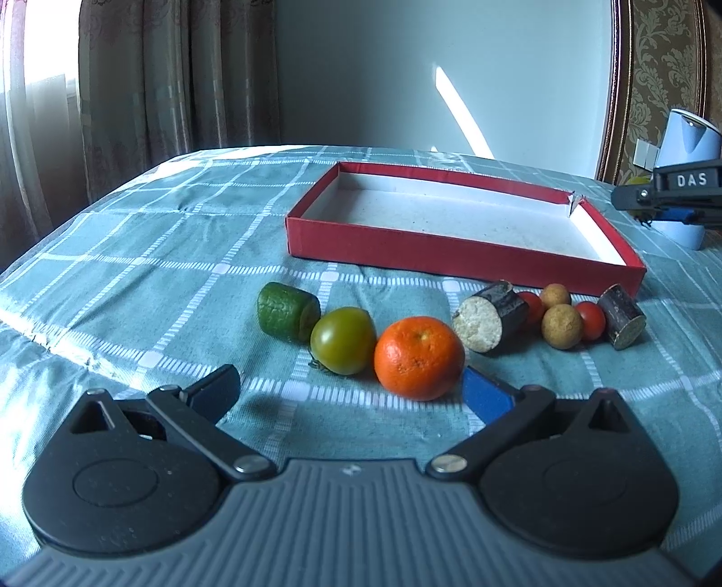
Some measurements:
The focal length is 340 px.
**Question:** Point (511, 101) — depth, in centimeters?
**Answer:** Its depth is about 91.0 cm.

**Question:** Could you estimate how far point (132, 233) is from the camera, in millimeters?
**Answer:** I'd estimate 312 mm.

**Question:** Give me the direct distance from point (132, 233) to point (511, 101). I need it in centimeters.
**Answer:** Just about 112.9 cm.

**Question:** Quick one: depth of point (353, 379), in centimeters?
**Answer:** 17.0 cm, roughly.

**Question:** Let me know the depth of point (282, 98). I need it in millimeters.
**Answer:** 1193 mm from the camera.

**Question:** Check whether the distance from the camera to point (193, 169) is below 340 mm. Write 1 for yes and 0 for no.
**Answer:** 0

